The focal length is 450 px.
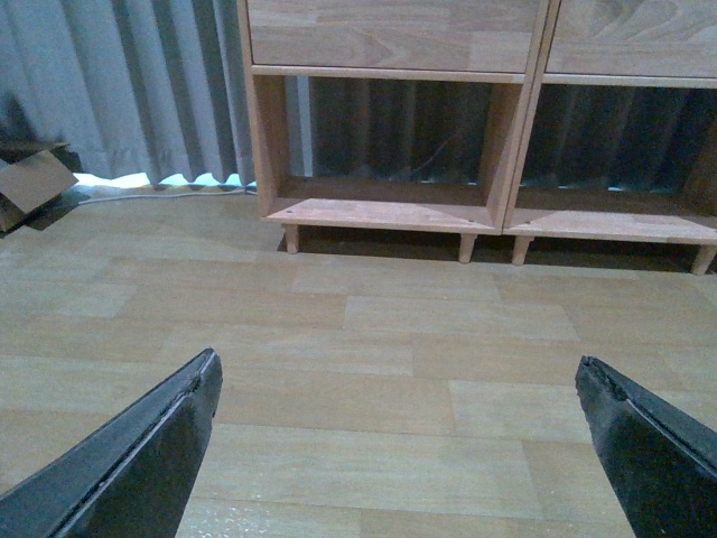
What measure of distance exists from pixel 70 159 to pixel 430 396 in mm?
1351

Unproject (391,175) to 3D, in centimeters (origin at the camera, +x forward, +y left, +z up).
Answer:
(133.5, -10.0, 29.8)

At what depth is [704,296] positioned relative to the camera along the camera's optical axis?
3.559 ft

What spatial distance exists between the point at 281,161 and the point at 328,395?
666 mm

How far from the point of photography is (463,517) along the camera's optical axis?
610 millimetres

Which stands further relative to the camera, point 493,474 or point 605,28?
point 605,28

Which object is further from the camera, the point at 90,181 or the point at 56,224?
the point at 90,181

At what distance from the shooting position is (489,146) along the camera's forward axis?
1.17 meters

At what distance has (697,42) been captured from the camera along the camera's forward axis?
83.1 cm

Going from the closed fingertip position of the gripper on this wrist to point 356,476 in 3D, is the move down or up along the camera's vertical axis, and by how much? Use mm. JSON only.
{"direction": "down", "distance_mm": 277}

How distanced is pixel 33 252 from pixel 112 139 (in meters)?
0.44

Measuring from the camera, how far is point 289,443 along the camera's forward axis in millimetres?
705

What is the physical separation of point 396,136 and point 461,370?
715mm

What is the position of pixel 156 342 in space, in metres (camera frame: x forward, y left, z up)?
(0.892, 0.404, -0.134)

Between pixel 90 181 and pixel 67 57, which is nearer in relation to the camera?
pixel 67 57

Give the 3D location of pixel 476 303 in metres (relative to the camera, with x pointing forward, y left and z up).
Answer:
(1.023, -0.271, -0.064)

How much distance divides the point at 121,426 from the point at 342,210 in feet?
3.69

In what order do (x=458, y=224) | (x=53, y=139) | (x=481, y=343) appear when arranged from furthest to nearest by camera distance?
(x=53, y=139) > (x=458, y=224) > (x=481, y=343)

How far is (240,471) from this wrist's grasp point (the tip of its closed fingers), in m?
0.65

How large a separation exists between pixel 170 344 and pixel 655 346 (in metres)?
0.99

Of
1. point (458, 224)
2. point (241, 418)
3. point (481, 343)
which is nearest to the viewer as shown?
point (241, 418)

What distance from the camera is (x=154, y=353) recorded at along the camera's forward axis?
868mm

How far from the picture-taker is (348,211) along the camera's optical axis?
1176 millimetres

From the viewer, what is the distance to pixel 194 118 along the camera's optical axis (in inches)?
53.42

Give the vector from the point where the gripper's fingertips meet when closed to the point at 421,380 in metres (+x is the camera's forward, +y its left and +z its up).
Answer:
(0.722, -0.108, -0.172)

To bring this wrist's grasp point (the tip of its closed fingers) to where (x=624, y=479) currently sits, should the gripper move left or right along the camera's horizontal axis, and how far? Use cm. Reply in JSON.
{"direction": "right", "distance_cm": 4.3}

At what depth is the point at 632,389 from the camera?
0.09 metres
